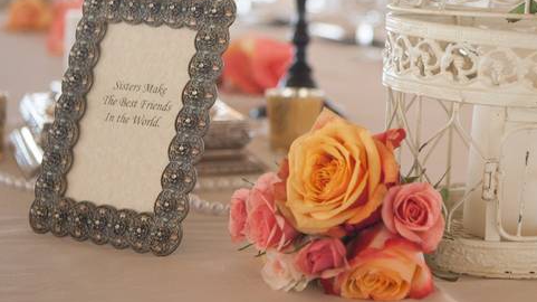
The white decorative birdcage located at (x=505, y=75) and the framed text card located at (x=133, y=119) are 0.28 m apart.
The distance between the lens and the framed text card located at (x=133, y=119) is 1.03 m.
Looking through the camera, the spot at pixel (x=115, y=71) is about 1.05 m away.
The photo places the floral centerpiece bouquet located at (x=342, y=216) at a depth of 0.92 m.
